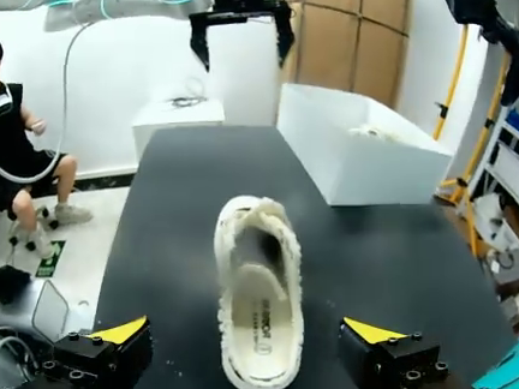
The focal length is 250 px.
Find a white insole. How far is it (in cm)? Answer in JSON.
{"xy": [263, 339], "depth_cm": 23.6}
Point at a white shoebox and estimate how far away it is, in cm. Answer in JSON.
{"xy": [397, 165], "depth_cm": 39.4}
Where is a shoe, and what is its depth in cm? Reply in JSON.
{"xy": [255, 240], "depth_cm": 27.5}
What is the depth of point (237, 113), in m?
1.449
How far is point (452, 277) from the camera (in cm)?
33.6
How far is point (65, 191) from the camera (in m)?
1.250
